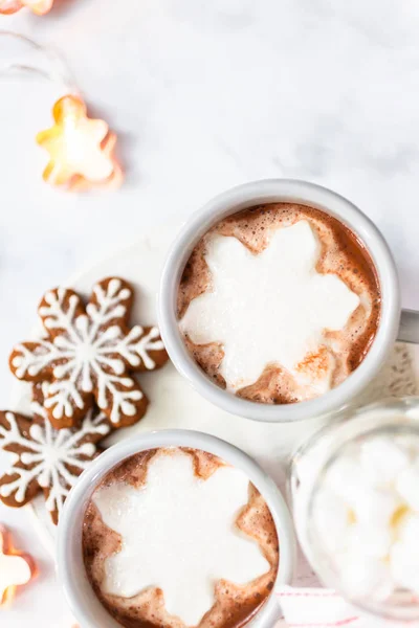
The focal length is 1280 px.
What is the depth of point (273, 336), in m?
0.459
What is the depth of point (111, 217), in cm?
53.2
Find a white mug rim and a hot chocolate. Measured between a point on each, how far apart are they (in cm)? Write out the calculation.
White mug rim: at (267, 196), depth ≈ 46.0 cm
Hot chocolate: at (279, 304), depth ≈ 45.8 cm
Offset in the image plane ≈ 3.9 cm
Depth offset = 46.0 - 45.8 = 0.2 cm
Straight-line distance = √(offset in the image plane² + depth offset²) = √(3.9² + 0.2²) = 3.9 cm
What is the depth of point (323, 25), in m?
0.529
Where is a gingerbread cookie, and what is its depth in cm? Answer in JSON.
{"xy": [91, 355], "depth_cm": 50.3}
